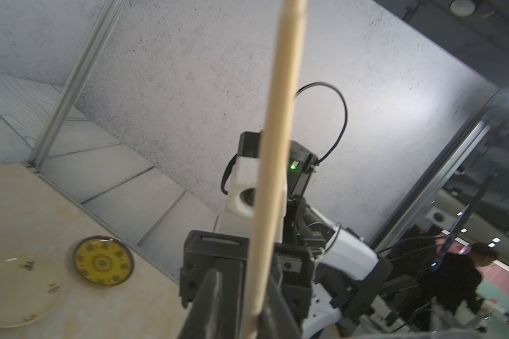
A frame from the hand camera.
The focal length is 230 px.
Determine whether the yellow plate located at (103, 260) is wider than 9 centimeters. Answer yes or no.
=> Yes.
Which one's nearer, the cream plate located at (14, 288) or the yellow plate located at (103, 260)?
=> It looks like the cream plate is nearer.
